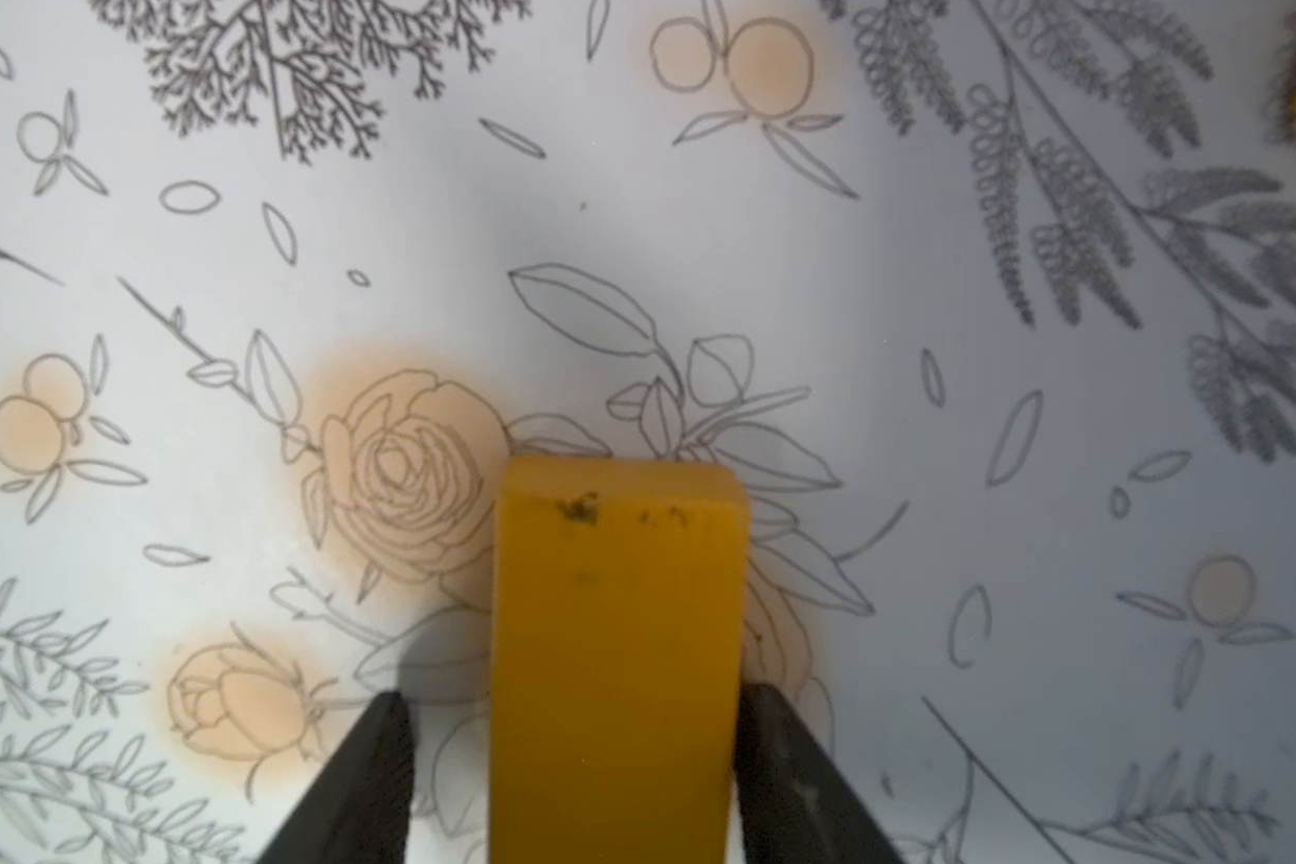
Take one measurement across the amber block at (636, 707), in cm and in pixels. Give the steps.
Real span ≈ 2.9 cm
Opposite edges: (491, 702), (737, 711)
Apparent span = sqrt((737 - 491)^2 + (711 - 702)^2) = 246 px
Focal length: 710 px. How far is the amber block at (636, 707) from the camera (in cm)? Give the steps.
Distance from the camera = focal length * real span / apparent span = 710 * 2.9 / 246 = 8.4 cm
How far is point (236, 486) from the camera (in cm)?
9.6
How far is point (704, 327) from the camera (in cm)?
9.4
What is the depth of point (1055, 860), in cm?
10.1
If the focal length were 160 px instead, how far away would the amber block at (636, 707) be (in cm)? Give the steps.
Distance from the camera = focal length * real span / apparent span = 160 * 2.9 / 246 = 1.9 cm
